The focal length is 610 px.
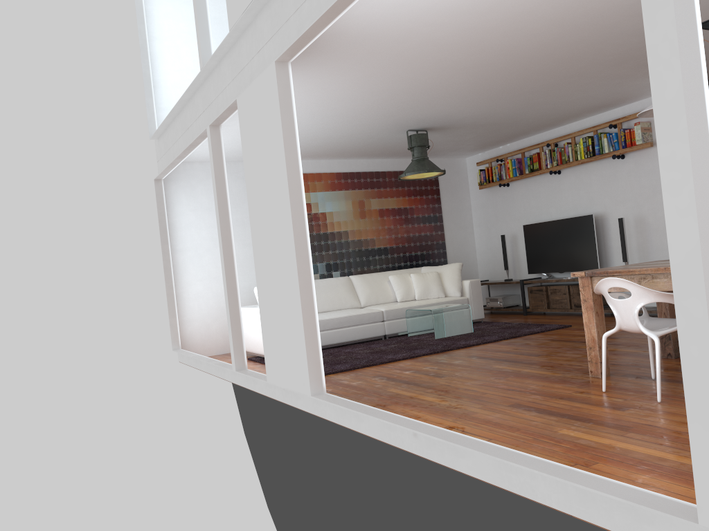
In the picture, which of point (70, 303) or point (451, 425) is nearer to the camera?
point (451, 425)

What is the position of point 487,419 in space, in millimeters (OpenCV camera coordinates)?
(751, 868, 3458)

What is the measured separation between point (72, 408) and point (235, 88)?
5.00m

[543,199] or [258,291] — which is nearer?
[258,291]

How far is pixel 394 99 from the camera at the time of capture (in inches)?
233

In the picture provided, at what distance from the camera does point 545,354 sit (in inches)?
210

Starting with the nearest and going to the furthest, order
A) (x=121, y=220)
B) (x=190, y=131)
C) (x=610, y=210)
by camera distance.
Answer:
(x=190, y=131) → (x=610, y=210) → (x=121, y=220)

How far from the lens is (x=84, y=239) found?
8.48 meters

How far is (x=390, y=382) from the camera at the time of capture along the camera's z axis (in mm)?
4854

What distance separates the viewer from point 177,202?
7769 millimetres

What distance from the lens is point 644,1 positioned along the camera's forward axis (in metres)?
1.60

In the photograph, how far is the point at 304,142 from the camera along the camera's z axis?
24.3ft

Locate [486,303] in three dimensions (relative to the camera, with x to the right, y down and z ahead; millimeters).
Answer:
(2123, 618, 9881)

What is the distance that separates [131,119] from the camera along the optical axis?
8844 mm

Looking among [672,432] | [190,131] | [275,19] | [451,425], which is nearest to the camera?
[672,432]

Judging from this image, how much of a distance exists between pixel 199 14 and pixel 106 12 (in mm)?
3785

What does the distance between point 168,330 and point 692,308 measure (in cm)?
823

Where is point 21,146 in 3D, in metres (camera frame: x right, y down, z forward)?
(-4.26, -1.52, 7.85)

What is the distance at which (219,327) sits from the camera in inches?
312

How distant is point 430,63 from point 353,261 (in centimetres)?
427

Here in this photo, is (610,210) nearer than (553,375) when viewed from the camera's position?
No

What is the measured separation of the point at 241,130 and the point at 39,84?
4881 millimetres

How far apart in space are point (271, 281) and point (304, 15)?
1.71 meters
